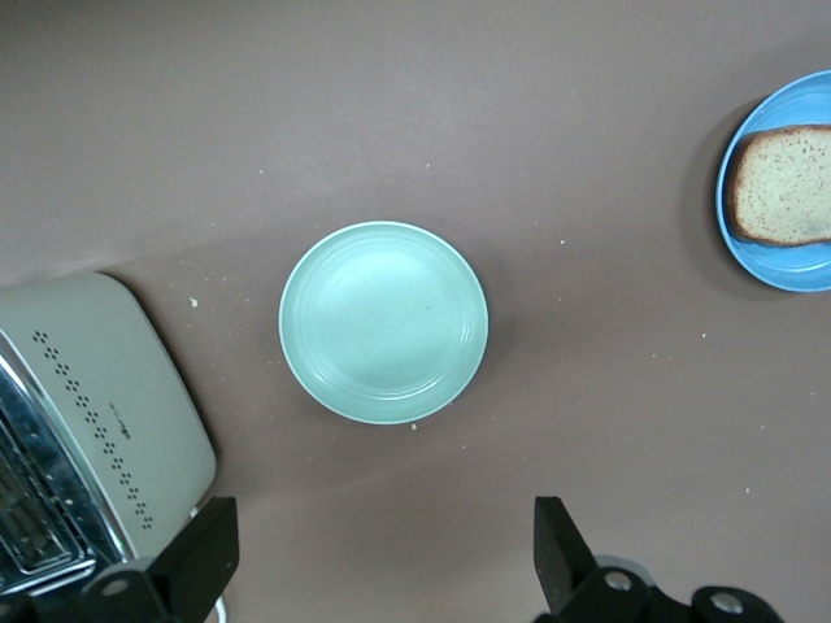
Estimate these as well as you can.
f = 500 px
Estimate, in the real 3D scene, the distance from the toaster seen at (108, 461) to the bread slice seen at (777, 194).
60.0 cm

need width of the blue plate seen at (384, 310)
19.8 cm

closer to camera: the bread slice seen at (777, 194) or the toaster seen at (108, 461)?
the toaster

